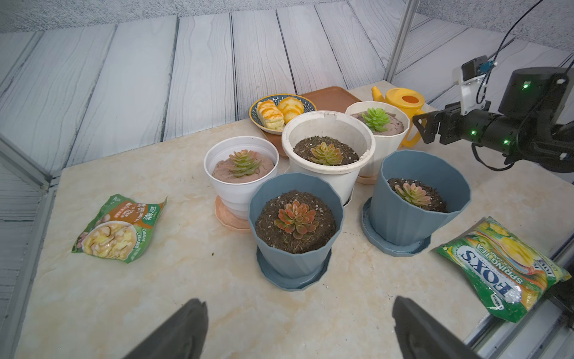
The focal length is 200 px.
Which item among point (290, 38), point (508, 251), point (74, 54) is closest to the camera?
point (508, 251)

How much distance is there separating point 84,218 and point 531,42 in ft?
3.81

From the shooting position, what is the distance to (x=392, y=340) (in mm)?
294

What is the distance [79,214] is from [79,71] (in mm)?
281

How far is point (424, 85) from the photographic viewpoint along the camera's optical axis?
765 mm

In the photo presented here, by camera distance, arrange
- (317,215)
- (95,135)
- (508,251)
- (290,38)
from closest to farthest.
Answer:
(317,215) < (508,251) < (95,135) < (290,38)

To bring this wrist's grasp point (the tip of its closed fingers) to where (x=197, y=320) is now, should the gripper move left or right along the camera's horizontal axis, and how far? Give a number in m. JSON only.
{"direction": "left", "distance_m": 0.040}

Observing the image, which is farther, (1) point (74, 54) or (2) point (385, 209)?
(1) point (74, 54)

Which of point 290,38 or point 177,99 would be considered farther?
point 290,38

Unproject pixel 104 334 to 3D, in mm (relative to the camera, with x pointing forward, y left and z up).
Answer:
(292, 277, -197)

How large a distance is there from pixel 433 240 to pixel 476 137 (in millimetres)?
204

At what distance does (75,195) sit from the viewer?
0.45 metres

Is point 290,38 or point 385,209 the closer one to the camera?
point 385,209

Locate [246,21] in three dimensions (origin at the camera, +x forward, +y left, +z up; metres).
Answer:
(0.521, 0.124, 0.411)

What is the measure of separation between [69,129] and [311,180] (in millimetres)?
586

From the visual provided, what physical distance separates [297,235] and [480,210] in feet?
1.43

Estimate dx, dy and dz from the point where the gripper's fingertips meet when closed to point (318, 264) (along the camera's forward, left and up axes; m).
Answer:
(0.197, -0.036, -0.050)

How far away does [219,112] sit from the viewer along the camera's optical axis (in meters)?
0.61

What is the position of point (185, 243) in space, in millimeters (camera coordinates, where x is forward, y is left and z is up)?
(380, 205, -95)

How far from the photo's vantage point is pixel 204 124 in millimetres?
615

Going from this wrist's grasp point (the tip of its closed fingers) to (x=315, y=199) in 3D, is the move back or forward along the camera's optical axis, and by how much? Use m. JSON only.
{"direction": "forward", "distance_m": 0.231}

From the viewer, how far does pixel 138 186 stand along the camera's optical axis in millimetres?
464

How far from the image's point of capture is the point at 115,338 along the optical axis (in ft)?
0.95

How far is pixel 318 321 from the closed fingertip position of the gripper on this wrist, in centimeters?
25.3

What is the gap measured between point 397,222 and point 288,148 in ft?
0.67

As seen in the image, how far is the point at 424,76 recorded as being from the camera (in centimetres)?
76.3

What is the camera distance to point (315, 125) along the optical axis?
41.2 centimetres
